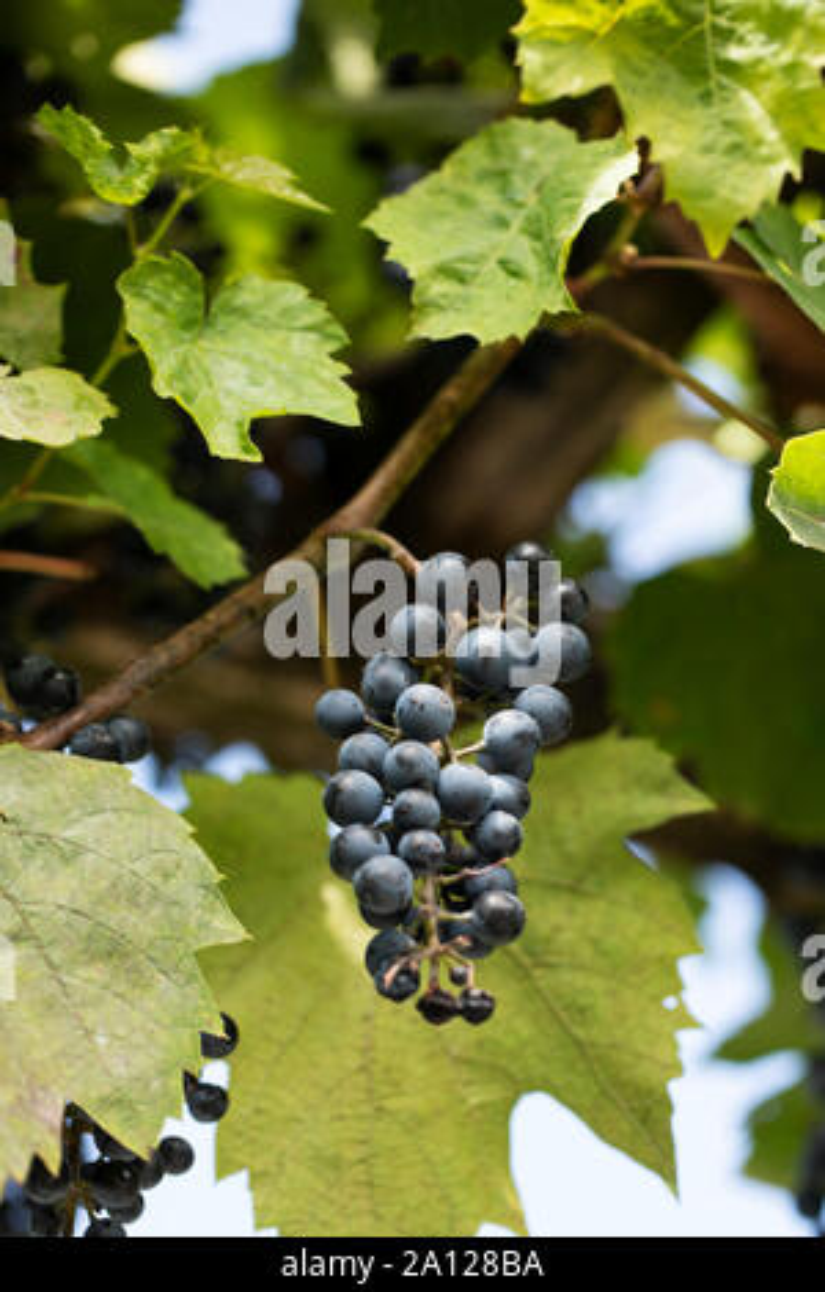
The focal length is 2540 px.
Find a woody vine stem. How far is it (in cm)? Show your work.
Location: (380, 493)
Endpoints: (28, 746), (699, 262)
Span in pixels = sqrt((699 - 28)**2 + (746 - 262)**2) = 827 px
Real span ~ 20.2 cm
Distance = focal length * real span / span in pixels = 2540 * 20.2 / 827 = 62.0 cm
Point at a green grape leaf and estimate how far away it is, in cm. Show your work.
Location: (408, 1076)
Endpoints: (221, 1136), (705, 806)
Span in pixels = sqrt((705 - 221)**2 + (1136 - 806)**2) = 586 px
Real span ~ 15.1 cm
Distance = focal length * real span / span in pixels = 2540 * 15.1 / 586 = 65.5 cm
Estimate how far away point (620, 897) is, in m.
0.66
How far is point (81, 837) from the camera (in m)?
0.54
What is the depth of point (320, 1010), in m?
0.66
